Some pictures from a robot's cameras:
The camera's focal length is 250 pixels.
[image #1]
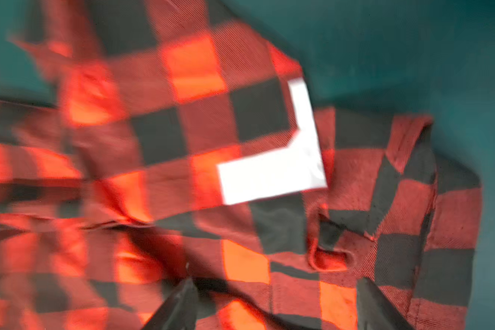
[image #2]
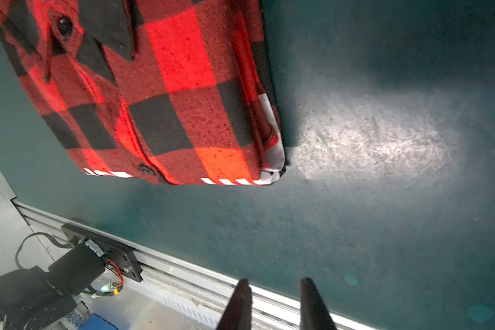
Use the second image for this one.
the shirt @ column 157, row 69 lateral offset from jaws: 6 cm left.
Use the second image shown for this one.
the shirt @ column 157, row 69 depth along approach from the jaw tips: 10 cm.
